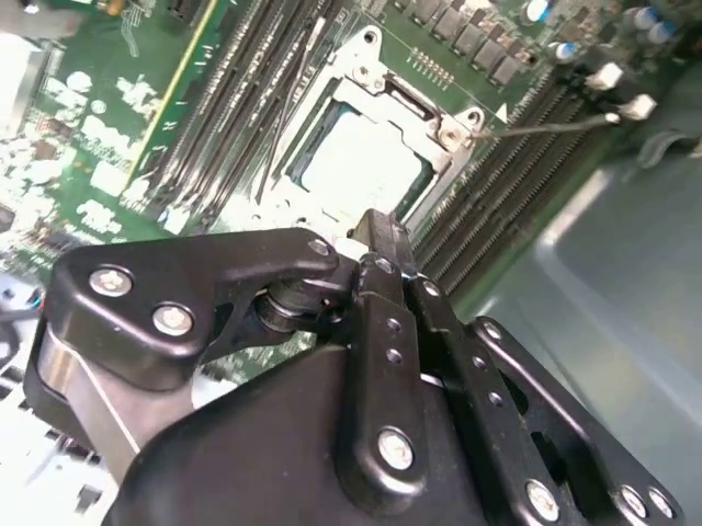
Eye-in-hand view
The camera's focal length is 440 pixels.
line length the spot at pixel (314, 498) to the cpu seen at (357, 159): 15.6 cm
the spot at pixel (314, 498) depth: 5.8 cm
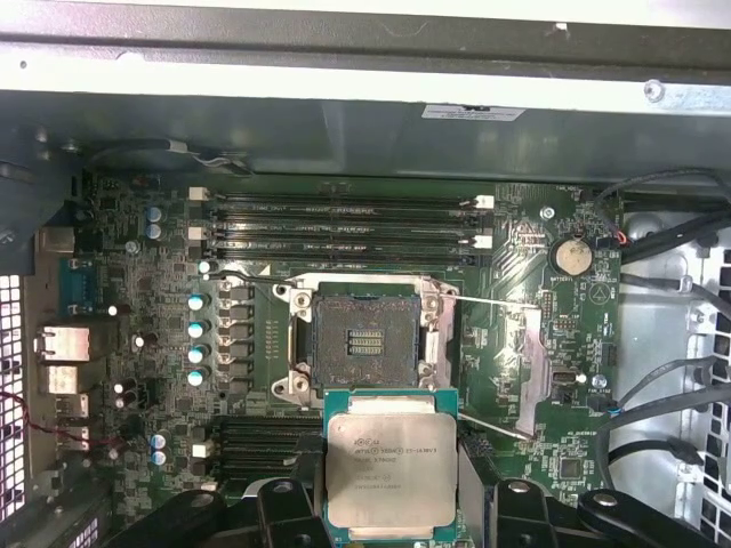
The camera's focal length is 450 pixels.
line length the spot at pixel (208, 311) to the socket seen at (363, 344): 8.8 cm
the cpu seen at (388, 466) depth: 14.4 cm
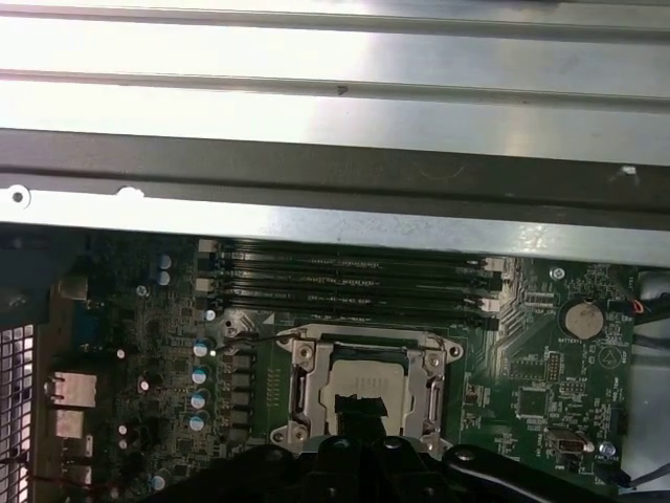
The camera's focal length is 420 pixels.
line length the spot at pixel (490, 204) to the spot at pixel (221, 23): 23.5 cm
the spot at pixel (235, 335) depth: 23.5 cm
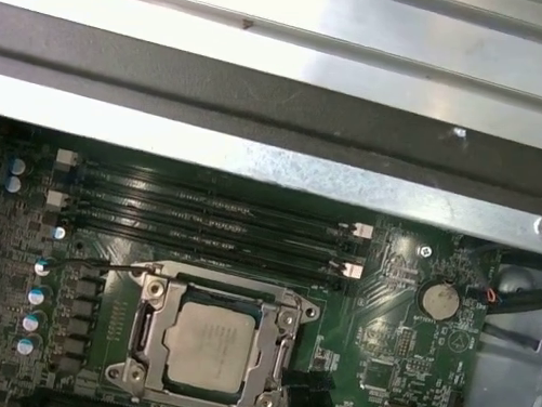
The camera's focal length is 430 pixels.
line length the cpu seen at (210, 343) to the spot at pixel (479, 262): 15.4 cm
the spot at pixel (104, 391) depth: 22.7 cm
